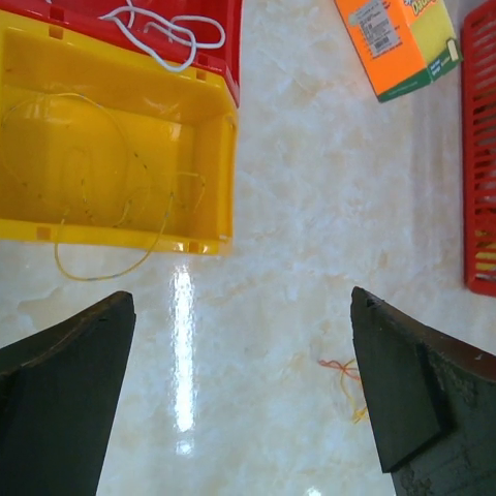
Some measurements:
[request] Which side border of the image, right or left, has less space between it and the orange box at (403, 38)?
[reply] Right.
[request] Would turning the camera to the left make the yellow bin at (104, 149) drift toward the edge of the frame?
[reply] No.
